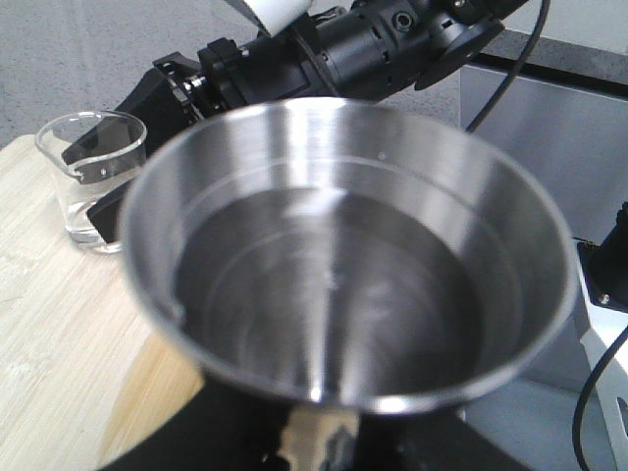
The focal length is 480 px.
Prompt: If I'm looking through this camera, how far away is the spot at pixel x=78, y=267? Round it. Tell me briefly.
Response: 25 cm.

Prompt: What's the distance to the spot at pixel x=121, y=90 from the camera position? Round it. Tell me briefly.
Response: 42 cm from the camera.

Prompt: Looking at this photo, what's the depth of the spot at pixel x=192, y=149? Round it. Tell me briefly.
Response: I'd estimate 10 cm.

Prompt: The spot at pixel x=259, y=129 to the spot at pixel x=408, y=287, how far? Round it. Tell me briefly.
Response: roughly 6 cm

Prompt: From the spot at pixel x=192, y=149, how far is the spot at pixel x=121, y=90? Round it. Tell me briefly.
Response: That's roughly 36 cm.

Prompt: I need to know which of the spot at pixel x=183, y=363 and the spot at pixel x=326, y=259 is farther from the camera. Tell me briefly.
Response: I'd go with the spot at pixel x=183, y=363.

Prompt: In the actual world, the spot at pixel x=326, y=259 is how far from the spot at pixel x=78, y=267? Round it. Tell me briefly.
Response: 18 cm

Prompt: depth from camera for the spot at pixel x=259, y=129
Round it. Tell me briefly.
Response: Its depth is about 11 cm.

